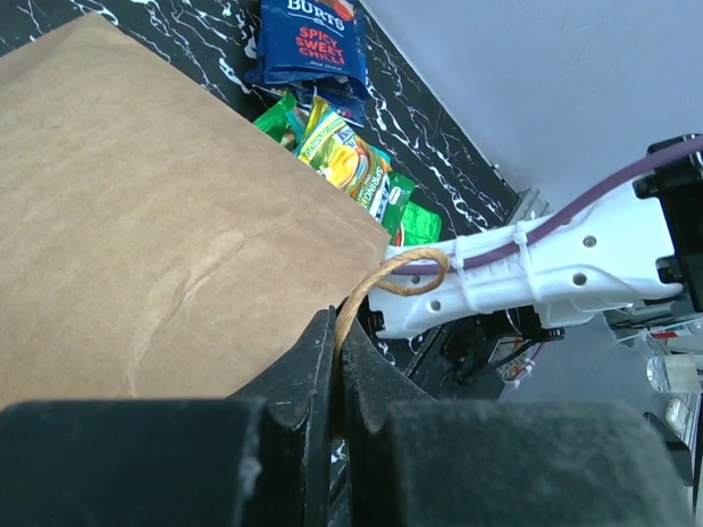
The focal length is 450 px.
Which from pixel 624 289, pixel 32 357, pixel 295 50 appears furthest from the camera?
pixel 295 50

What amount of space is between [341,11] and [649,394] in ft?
2.76

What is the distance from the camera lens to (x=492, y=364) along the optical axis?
61.7cm

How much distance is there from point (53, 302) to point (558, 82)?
0.70 meters

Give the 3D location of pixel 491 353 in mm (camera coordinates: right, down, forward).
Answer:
(192, 124, 615)

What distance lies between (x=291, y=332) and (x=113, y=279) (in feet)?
0.23

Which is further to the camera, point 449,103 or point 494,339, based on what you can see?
point 449,103

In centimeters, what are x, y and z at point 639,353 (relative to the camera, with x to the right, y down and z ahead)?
(54.7, 17.1, 84.6)

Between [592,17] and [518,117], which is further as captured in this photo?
[518,117]

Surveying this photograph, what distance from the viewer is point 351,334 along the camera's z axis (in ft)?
0.39

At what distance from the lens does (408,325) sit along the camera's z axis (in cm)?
29.6

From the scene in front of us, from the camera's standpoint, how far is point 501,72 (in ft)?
2.24

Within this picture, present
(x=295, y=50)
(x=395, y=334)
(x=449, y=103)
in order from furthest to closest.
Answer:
(x=449, y=103), (x=295, y=50), (x=395, y=334)

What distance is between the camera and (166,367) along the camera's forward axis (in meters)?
0.16

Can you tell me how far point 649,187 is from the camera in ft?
0.76

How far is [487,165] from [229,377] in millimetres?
675

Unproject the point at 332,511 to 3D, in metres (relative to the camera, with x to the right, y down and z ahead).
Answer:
(-0.020, 0.250, 0.444)

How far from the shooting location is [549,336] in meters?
0.54

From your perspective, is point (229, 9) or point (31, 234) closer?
point (31, 234)

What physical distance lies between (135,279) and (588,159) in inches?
28.40

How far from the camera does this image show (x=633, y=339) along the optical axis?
0.85 meters

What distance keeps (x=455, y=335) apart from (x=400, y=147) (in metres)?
0.28

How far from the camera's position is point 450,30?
0.68 meters
